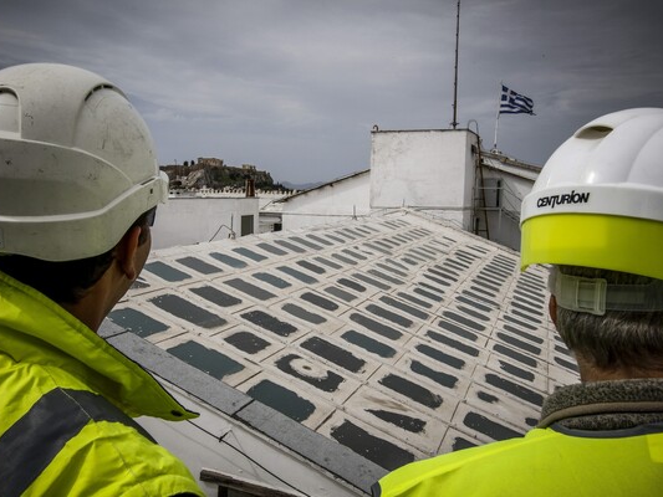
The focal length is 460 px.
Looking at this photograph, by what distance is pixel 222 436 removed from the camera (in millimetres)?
3502

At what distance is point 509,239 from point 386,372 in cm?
2129

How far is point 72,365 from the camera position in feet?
4.66

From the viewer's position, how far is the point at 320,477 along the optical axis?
11.3 ft

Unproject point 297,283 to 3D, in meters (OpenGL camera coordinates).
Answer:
(-0.53, -0.56, -7.22)

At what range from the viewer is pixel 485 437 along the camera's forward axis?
4538 millimetres

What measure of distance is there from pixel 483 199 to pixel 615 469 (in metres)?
24.7

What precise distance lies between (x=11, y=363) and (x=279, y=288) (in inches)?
217

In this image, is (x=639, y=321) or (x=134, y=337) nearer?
(x=639, y=321)

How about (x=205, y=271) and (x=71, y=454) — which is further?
(x=205, y=271)

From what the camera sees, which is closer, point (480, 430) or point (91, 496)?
point (91, 496)

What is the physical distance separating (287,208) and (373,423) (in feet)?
82.4

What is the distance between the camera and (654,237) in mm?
1516

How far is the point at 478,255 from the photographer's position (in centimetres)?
1494

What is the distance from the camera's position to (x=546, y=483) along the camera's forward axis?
1185mm

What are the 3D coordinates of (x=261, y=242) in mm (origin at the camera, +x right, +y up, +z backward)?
(-1351, 107, -8813)

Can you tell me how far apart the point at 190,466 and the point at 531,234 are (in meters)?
2.81

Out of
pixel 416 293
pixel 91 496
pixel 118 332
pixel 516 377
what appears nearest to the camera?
pixel 91 496

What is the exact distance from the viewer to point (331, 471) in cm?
348

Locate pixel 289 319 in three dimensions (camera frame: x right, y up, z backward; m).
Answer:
(-0.55, -0.92, -5.88)

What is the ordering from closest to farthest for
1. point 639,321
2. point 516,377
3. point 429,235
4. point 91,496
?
point 91,496, point 639,321, point 516,377, point 429,235

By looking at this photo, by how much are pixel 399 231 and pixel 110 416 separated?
1363 cm

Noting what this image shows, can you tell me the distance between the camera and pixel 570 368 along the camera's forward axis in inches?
285
